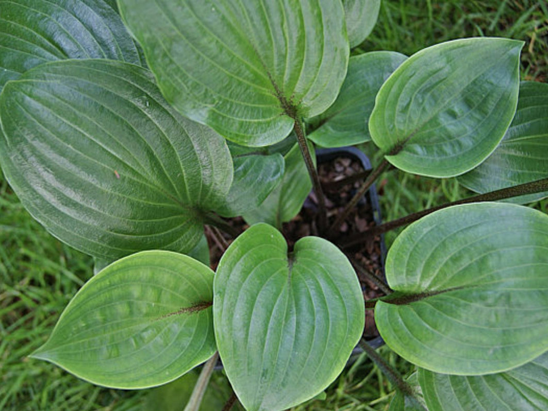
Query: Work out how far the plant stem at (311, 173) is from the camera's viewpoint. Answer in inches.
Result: 19.4 inches.
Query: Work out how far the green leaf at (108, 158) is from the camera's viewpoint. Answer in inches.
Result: 16.7 inches.
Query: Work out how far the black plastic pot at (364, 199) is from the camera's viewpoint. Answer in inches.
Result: 24.0 inches.
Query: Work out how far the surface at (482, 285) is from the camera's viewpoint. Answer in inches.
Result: 16.3 inches.
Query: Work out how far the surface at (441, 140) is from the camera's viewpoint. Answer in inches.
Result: 18.4 inches.
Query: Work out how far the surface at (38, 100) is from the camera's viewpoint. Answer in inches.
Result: 16.0 inches.
